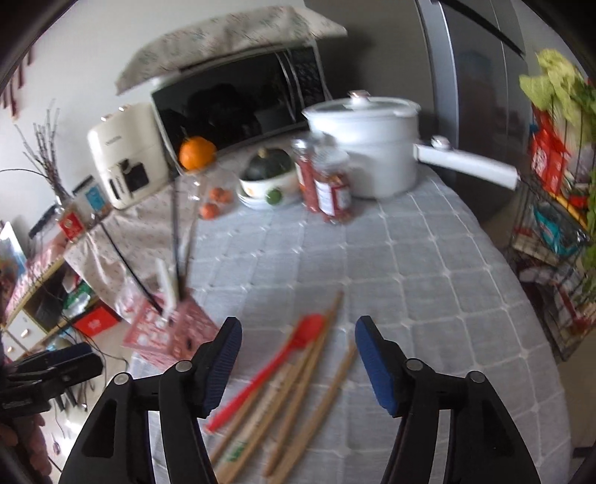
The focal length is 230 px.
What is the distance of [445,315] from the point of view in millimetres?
228

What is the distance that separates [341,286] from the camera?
29.8 cm

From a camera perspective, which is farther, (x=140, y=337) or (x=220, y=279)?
(x=220, y=279)

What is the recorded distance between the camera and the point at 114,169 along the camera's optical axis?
41.3cm

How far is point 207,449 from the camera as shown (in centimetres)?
16.9

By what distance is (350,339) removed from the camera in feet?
0.793

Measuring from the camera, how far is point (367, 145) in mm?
334

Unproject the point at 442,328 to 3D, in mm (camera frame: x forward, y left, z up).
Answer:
(218, -163, -76)

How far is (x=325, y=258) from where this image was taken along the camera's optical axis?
0.341 m

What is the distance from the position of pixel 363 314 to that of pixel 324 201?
196mm

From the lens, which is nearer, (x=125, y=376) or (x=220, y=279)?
(x=125, y=376)

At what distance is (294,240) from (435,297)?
240 millimetres

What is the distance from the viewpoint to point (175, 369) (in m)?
0.070

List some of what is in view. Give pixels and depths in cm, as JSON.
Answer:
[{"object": "red spoon", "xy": [260, 379], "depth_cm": 22.2}]

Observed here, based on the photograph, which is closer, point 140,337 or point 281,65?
point 140,337

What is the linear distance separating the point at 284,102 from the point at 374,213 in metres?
0.399

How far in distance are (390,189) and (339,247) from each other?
16.2 centimetres

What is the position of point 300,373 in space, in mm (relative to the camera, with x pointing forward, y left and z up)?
(222, -1, -117)
